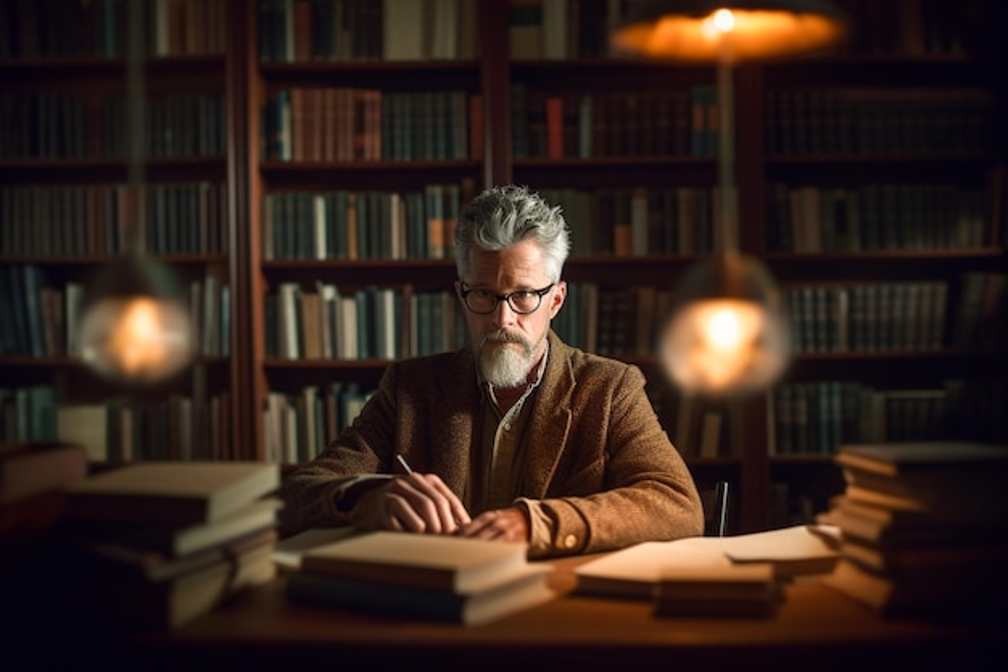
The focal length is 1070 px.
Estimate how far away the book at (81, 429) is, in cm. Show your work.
Opposite edges: (90, 404), (90, 461)
Real span ≈ 19.7 cm
Span in the image = 461 - 404 = 57 px
Distance = focal length * real span / span in the image = 1070 * 19.7 / 57 = 369.8 cm
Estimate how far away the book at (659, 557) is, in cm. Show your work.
Opposite edges: (576, 580), (835, 543)
Real span ≈ 34.4 cm
Span in the image = sqrt((835 - 576)^2 + (580 - 543)^2) = 262 px
Distance = focal length * real span / span in the image = 1070 * 34.4 / 262 = 140.5 cm
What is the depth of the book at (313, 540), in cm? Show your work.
Opposite edges: (277, 566), (350, 527)
Real span ≈ 12.8 cm
Span in the image = sqrt((350 - 277)^2 + (566 - 527)^2) = 83 px
Distance = focal length * real span / span in the image = 1070 * 12.8 / 83 = 165.0 cm
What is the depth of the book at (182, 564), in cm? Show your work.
Opposite edges: (60, 550), (276, 539)
Real span ≈ 24.1 cm
Span in the image = sqrt((276 - 60)^2 + (550 - 539)^2) = 216 px
Distance = focal length * real span / span in the image = 1070 * 24.1 / 216 = 119.4 cm
